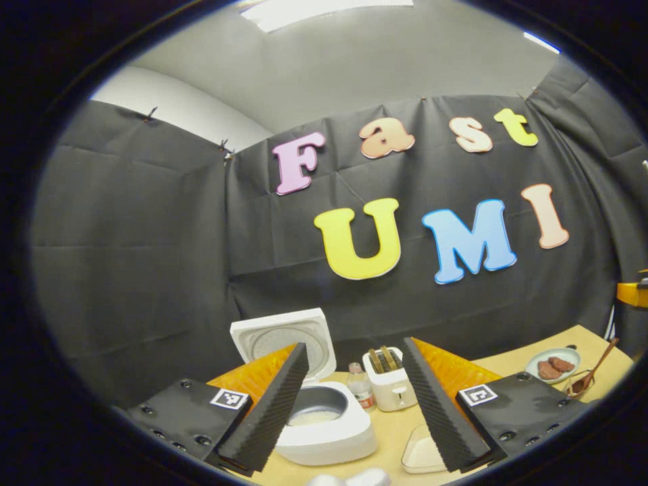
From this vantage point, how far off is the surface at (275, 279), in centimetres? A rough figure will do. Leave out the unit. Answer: 98
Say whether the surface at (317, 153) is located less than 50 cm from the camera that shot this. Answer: No
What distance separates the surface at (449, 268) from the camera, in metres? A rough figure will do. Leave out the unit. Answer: 0.73
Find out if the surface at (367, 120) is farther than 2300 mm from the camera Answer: No
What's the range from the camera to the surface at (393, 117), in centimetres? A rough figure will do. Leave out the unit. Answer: 88
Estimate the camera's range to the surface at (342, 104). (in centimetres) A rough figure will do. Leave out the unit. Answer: 214
